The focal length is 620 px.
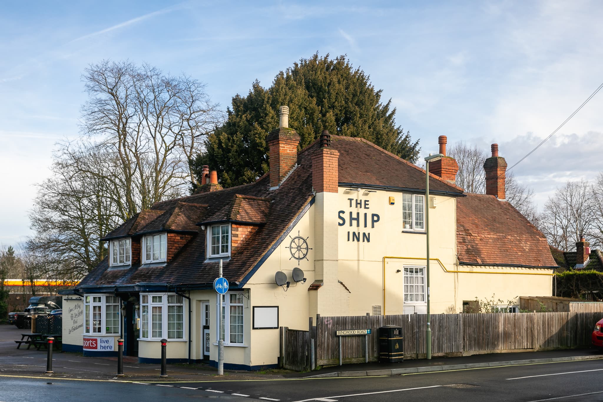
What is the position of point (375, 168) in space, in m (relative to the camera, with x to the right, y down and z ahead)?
(3.08, -1.37, 26.03)

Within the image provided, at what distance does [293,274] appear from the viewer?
22250mm

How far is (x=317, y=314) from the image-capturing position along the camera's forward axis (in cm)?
2061

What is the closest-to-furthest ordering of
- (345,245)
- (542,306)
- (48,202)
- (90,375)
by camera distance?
(90,375)
(345,245)
(542,306)
(48,202)

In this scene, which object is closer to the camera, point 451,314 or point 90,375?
point 90,375

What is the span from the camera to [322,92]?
149ft

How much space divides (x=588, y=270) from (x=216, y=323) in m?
25.8

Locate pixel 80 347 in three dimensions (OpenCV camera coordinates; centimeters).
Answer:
(-1088, 721, 3080)

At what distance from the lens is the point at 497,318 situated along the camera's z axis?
24.8 m

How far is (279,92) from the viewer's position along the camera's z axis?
134ft

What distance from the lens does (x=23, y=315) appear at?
159ft

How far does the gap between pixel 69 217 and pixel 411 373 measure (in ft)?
90.8

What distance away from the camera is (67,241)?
4009cm

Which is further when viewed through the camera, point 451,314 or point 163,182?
point 163,182

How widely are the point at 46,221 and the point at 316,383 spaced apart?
28.5 metres

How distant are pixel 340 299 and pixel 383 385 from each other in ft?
22.6

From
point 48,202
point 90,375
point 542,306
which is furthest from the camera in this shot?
point 48,202

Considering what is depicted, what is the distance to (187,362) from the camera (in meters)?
24.1

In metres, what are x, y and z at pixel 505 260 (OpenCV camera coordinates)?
(9.73, 2.85, 29.78)

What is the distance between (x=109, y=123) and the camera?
42.4 meters

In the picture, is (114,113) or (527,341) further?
(114,113)

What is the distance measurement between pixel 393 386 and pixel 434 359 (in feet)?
22.4

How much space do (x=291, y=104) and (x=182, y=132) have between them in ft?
29.5
